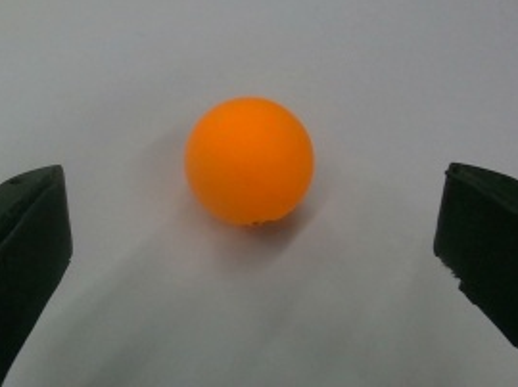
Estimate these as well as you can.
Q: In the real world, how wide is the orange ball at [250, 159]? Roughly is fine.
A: About 4 cm.
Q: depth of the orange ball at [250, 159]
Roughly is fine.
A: About 12 cm.
